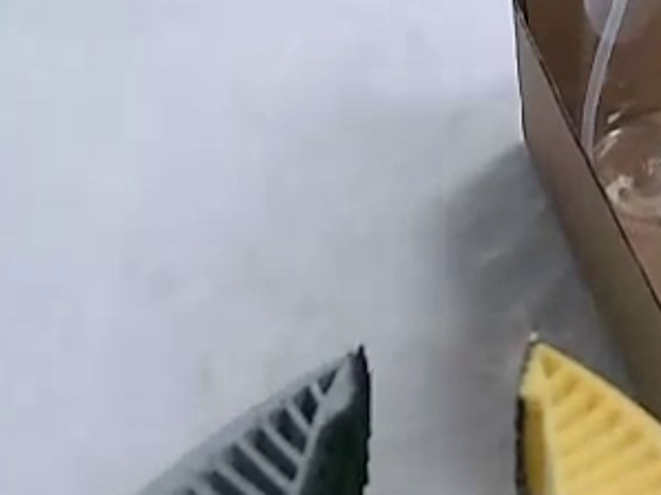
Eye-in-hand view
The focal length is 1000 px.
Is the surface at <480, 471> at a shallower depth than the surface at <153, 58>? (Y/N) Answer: Y
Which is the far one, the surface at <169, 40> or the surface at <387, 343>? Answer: The surface at <169, 40>
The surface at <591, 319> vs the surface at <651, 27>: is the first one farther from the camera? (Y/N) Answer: Y
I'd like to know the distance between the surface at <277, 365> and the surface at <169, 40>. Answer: Approx. 5.1 in
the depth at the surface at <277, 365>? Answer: Approx. 10.1 in
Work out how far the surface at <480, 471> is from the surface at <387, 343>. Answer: Approx. 1.5 in
